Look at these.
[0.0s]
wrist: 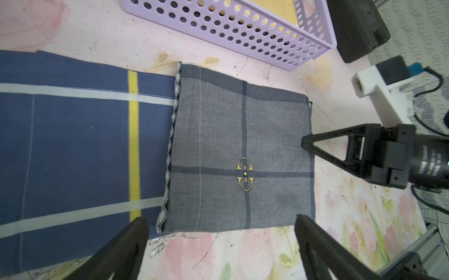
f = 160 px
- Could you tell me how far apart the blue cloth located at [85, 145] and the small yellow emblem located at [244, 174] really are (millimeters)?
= 175
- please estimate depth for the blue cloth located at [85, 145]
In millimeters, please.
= 145
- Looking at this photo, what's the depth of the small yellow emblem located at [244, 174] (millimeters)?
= 211
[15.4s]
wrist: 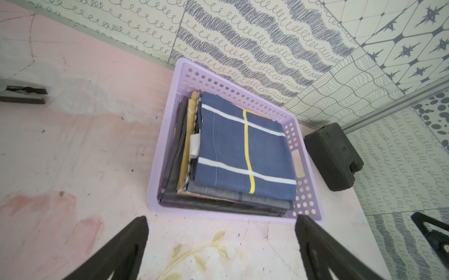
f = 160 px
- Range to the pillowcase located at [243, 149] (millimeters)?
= 306
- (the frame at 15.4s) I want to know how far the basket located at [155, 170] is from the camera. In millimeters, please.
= 187
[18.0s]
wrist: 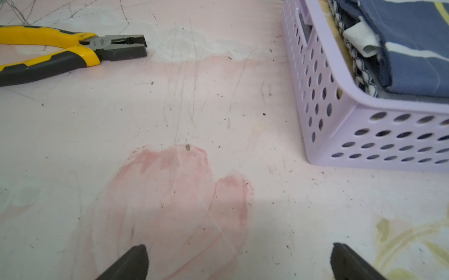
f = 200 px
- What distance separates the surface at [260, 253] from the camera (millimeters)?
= 128
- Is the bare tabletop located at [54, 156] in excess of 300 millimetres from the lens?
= no
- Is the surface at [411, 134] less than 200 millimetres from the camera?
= yes
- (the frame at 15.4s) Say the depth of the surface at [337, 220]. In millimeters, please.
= 457
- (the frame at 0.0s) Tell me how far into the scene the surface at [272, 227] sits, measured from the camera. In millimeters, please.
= 221
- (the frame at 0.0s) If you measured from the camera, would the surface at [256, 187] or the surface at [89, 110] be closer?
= surface at [89, 110]
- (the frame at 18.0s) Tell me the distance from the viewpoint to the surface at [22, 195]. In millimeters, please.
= 151
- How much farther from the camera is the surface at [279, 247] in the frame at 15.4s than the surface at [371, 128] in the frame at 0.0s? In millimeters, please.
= 123
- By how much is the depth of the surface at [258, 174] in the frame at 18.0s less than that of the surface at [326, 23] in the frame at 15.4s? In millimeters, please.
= 184
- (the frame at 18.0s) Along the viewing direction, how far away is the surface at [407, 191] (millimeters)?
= 150
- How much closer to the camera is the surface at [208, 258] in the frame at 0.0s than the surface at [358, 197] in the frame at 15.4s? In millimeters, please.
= 455
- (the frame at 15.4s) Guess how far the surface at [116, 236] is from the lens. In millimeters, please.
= 75
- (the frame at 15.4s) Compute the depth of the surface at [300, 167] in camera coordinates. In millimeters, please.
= 402
